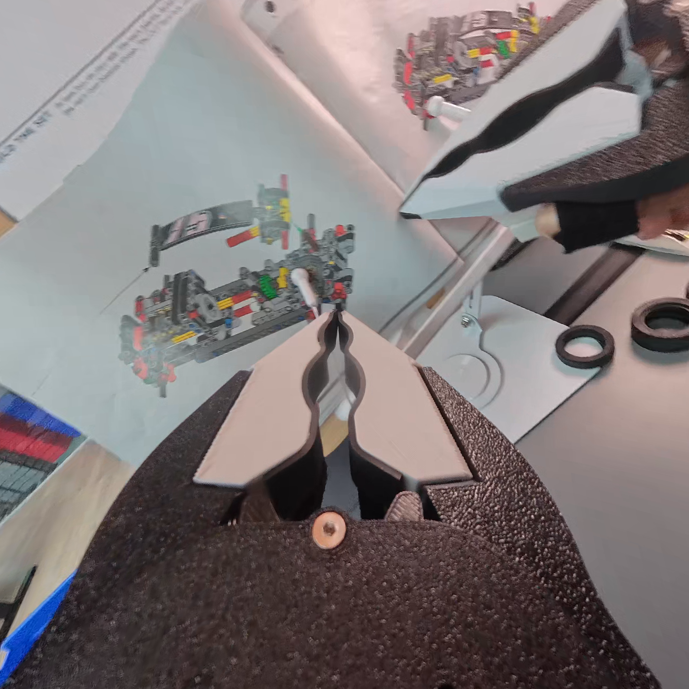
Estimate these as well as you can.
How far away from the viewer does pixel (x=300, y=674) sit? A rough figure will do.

4 cm.

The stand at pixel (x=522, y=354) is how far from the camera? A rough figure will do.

31 cm.

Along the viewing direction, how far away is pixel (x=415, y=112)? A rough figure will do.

18 cm.

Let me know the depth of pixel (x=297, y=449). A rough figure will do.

7 cm.

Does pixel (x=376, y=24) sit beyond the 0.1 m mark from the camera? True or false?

True.

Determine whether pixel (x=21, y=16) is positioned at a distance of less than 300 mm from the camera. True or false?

True.

